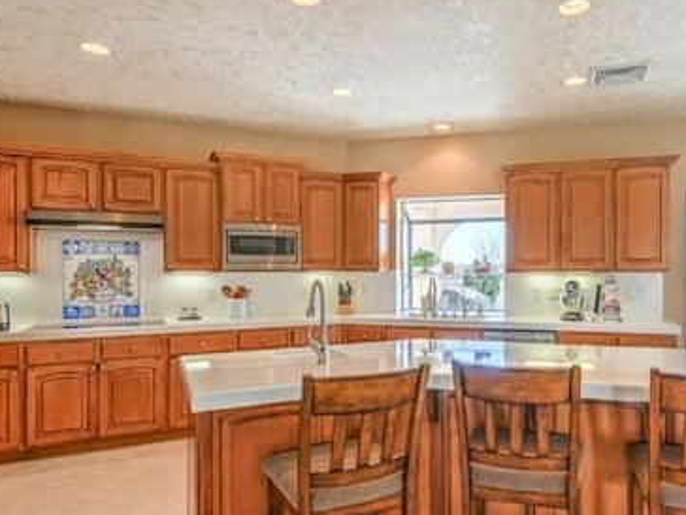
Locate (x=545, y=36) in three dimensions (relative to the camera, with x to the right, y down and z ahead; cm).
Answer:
(125, -135, 335)

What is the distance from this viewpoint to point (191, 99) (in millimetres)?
5021

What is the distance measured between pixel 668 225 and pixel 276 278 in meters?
3.92

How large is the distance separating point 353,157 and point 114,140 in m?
2.36

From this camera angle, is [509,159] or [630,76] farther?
[509,159]

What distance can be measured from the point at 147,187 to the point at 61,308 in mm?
1303

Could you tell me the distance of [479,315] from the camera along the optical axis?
221 inches

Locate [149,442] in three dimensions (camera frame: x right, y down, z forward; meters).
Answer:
(-1.59, 1.56, 5.02)

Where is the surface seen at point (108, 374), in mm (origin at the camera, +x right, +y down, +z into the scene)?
(-1862, 955, 4901)

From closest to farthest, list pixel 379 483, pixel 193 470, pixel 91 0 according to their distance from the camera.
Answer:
pixel 379 483, pixel 193 470, pixel 91 0

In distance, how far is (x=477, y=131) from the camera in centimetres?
581

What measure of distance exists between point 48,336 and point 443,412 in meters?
3.42

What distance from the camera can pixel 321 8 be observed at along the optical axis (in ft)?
10.4

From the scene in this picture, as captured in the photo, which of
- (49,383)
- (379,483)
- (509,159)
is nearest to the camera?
(379,483)

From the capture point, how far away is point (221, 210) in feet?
18.4

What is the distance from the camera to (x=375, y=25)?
10.9ft

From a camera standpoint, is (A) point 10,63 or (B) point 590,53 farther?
(A) point 10,63

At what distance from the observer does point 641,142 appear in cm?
522

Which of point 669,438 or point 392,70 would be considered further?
point 392,70

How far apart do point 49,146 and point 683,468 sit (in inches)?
214

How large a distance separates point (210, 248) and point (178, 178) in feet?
2.28

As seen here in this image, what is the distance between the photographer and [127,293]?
5609 mm

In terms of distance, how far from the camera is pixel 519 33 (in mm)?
3321
